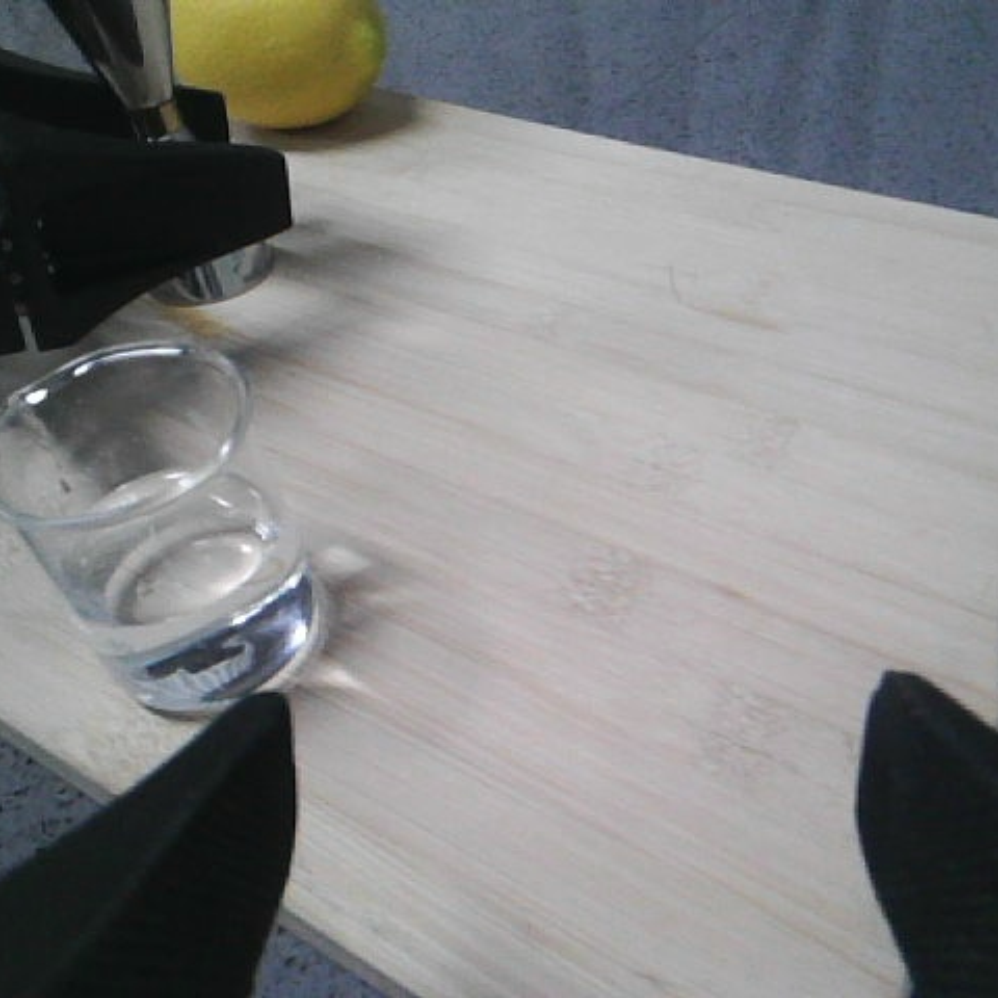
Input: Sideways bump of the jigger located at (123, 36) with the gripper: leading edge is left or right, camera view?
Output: left
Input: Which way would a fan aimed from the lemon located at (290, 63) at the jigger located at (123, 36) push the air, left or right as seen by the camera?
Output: left
